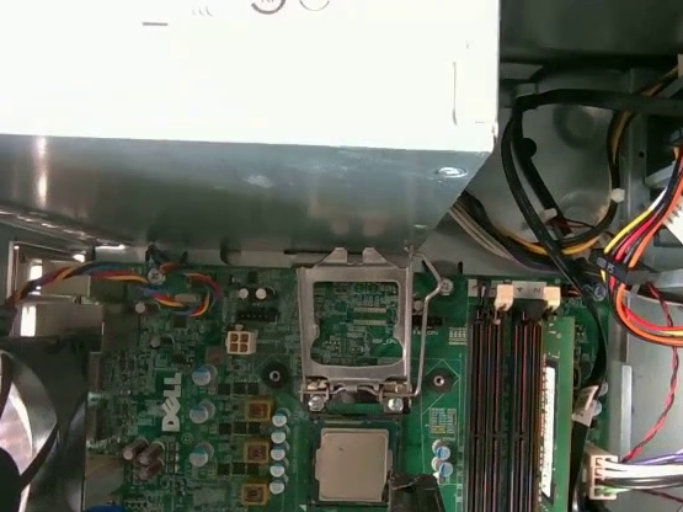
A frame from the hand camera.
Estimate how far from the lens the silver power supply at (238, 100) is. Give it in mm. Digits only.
85
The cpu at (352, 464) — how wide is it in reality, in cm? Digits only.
3.4
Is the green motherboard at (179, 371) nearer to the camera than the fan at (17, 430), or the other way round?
fan
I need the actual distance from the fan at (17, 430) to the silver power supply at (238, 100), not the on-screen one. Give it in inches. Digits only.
5.8
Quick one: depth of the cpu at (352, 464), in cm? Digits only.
21.8
